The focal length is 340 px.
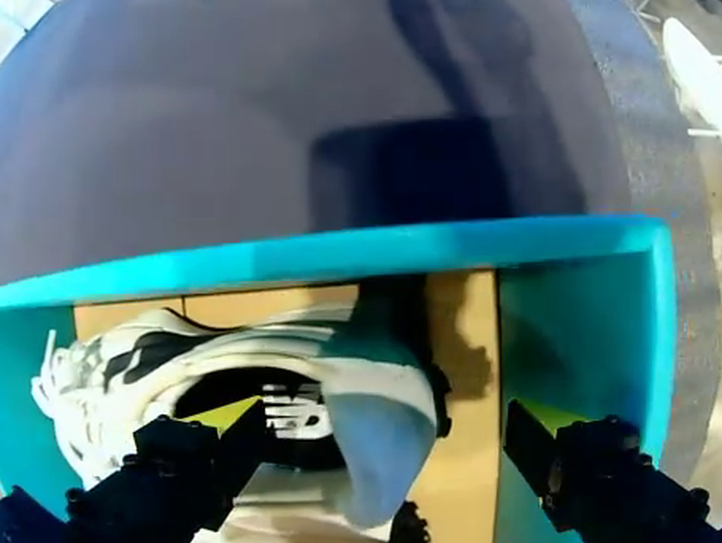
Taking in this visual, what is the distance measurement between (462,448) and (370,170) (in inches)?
7.49

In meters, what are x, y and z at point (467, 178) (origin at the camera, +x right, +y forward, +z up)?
(0.067, 0.201, 0.060)

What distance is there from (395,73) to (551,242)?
199mm

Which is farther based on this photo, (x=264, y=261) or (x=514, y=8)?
(x=514, y=8)

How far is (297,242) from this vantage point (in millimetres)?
67

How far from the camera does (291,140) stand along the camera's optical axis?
213mm

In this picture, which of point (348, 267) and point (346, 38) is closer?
point (348, 267)

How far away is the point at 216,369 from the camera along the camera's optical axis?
0.378 ft

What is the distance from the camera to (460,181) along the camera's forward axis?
0.201 metres

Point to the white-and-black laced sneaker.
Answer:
(283, 372)

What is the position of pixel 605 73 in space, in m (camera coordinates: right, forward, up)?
(0.204, 0.192, 0.173)

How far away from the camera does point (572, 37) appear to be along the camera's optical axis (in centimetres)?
19.6

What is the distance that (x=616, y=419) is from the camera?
6.9 cm

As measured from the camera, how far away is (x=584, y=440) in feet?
0.197

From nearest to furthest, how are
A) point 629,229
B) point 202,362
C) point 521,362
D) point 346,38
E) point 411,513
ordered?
1. point 629,229
2. point 202,362
3. point 521,362
4. point 411,513
5. point 346,38

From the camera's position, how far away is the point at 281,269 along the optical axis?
0.222 feet

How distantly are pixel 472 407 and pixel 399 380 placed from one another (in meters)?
0.118

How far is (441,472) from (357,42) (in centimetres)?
31.5
